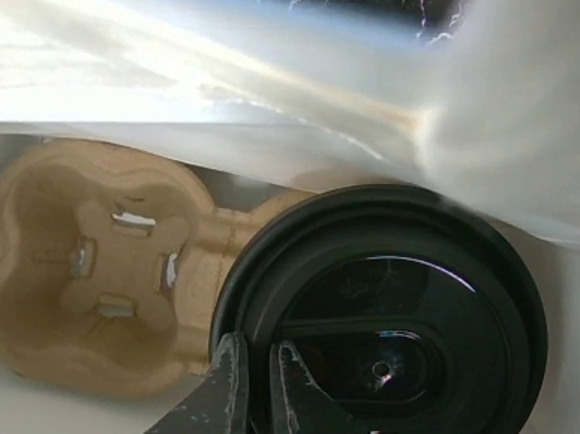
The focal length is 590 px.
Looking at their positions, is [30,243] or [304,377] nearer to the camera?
[304,377]

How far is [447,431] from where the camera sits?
0.149 meters

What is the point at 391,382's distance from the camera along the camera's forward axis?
0.494 feet

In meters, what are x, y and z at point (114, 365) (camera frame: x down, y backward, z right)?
(0.067, -0.254, -0.078)

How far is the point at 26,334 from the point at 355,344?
0.564 ft

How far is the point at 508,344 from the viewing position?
0.486 ft

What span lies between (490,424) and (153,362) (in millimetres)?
157

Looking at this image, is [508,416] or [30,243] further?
[30,243]

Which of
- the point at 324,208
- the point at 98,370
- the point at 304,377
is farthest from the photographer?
the point at 98,370

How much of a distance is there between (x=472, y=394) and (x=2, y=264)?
0.658ft

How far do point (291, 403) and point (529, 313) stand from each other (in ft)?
0.279

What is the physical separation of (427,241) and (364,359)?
3.4 cm

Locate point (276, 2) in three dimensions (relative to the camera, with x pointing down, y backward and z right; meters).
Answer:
(-0.096, -0.273, -0.006)

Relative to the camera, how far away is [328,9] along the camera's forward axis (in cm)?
27.0

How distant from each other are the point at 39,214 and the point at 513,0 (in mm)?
216

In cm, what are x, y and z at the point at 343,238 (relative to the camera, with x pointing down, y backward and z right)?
(0.5, -14.3, 1.3)

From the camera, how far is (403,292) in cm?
14.6

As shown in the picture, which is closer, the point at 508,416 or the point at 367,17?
the point at 508,416

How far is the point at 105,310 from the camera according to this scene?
0.278 m

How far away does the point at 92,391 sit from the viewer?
9.92 inches

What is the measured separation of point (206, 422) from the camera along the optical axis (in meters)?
0.088

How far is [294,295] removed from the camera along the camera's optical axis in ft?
0.458

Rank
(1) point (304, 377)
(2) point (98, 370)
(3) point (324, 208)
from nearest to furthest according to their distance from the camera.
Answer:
(1) point (304, 377) → (3) point (324, 208) → (2) point (98, 370)
